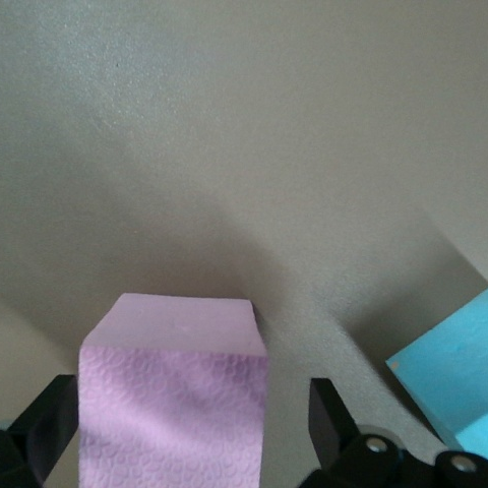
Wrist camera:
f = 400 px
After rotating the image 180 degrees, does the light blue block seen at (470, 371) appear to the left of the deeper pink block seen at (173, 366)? yes
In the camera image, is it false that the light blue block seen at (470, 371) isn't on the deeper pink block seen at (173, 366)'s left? no
